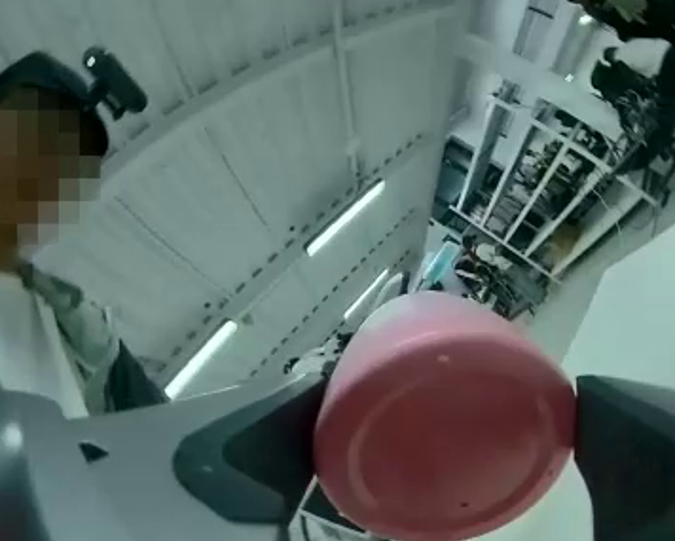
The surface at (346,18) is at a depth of 1.79 metres.
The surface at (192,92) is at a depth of 1.61 metres.
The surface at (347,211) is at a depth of 3.08 metres.
